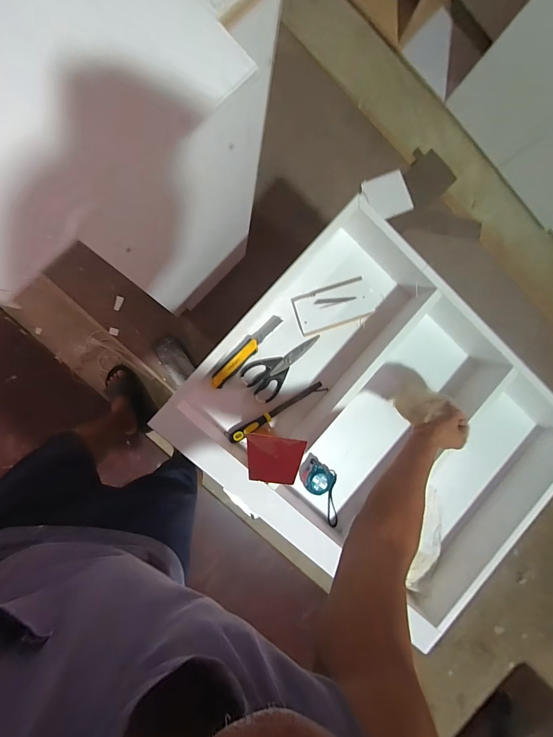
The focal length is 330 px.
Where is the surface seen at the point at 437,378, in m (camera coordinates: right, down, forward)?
(0.412, 0.026, 0.853)

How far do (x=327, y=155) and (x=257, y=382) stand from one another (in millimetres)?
1012

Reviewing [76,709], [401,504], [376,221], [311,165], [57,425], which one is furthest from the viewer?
[311,165]

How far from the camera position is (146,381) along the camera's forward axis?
4.075 ft

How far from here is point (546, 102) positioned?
3.883 feet

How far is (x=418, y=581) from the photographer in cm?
82.2

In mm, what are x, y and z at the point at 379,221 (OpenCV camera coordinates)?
(231, -330, 747)

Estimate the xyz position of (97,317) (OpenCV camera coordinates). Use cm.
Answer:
(-64.1, -18.4, 118.9)

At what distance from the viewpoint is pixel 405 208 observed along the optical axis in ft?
4.24

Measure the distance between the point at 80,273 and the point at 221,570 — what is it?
1254mm

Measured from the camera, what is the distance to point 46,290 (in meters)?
1.16

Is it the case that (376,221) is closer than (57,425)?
Yes

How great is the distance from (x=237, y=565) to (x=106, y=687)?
1324 mm

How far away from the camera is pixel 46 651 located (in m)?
0.21

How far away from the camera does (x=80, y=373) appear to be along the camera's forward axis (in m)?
1.22

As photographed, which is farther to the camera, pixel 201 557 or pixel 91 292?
pixel 201 557

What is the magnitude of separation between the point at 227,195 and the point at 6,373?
1068 millimetres

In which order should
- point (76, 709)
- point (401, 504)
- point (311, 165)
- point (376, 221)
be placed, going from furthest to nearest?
point (311, 165)
point (376, 221)
point (401, 504)
point (76, 709)

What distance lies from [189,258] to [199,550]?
116.3 cm

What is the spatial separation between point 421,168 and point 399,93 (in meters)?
0.31

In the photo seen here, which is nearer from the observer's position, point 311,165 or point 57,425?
point 57,425

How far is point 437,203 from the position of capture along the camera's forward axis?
1.44 metres

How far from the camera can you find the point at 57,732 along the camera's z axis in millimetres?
162
